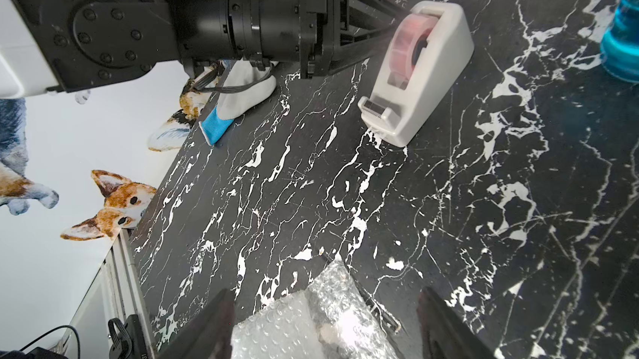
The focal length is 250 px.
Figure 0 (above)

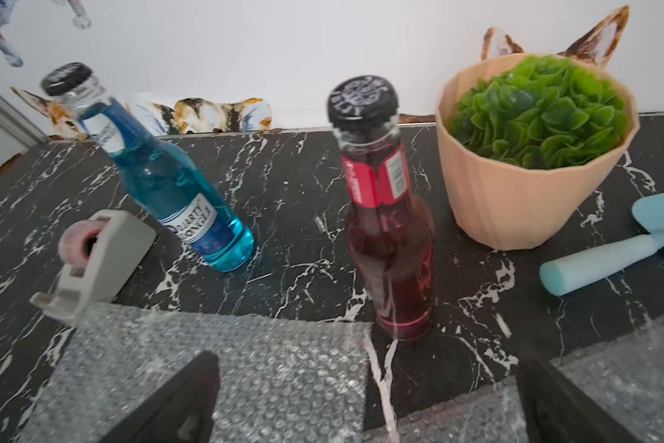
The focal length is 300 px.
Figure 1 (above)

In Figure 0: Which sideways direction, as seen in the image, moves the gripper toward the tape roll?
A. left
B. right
B
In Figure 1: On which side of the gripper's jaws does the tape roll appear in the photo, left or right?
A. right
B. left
B
